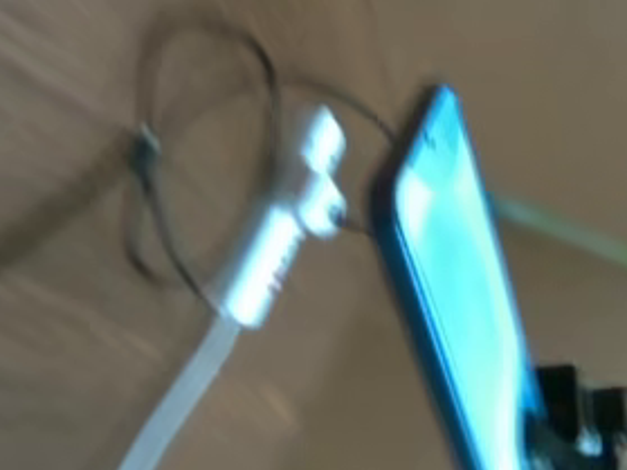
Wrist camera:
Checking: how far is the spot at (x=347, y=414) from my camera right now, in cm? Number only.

105.2

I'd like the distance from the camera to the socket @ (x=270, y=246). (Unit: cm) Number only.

66.3

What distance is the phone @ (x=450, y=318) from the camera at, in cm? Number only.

18.3

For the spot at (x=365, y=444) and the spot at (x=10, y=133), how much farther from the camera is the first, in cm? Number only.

64.0

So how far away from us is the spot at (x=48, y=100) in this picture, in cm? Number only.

40.5

